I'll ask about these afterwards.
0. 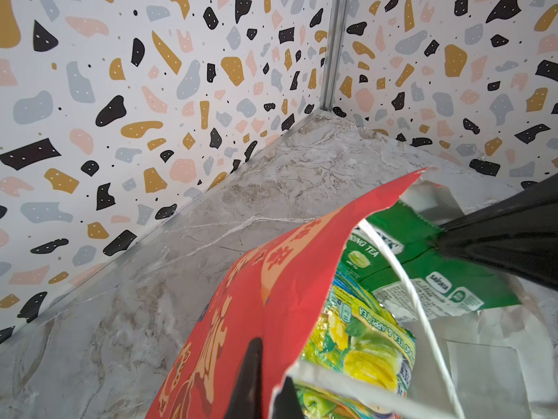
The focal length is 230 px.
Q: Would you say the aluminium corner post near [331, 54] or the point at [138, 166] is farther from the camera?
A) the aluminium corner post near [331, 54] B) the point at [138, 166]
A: A) the aluminium corner post near [331, 54]
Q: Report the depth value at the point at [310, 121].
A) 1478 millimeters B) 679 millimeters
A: B) 679 millimeters
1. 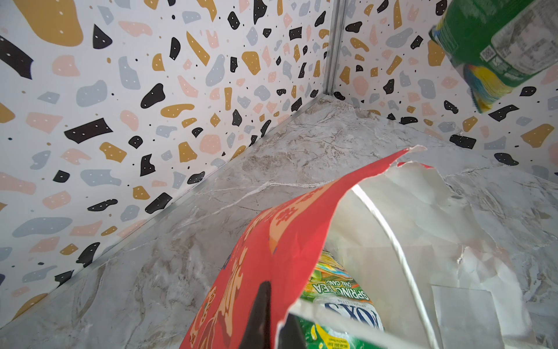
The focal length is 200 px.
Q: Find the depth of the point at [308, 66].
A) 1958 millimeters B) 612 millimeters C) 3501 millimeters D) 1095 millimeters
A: B) 612 millimeters
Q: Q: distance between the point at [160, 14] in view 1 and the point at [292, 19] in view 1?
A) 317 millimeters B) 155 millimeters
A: A) 317 millimeters
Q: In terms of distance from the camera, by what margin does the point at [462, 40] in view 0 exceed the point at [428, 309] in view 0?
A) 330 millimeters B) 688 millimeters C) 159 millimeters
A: A) 330 millimeters
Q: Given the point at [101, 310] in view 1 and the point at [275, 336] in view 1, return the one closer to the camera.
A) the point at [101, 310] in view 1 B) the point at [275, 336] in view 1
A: B) the point at [275, 336] in view 1
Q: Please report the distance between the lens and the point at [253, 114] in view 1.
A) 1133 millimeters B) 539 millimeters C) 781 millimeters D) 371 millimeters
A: B) 539 millimeters
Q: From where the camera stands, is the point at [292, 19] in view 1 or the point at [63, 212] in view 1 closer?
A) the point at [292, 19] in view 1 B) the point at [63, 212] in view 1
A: B) the point at [63, 212] in view 1
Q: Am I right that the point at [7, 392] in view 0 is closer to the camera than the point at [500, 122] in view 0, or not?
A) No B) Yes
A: B) Yes
